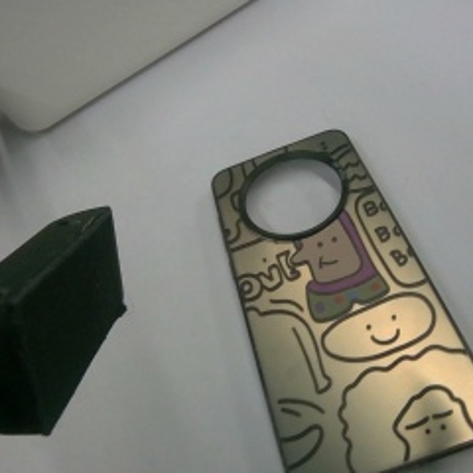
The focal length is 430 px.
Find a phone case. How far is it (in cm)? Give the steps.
Position in the image: (349, 316)
Opposite edges: (251, 337), (429, 278)
Apparent size = √((429 - 251)² + (337 - 278)²) = 188 px
True size ≈ 7.7 cm
Depth = focal length · true size / apparent size = 430 · 7.7 / 188 = 17.6 cm
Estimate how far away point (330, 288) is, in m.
0.18
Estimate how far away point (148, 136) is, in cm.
28.7
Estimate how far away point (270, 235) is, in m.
0.20
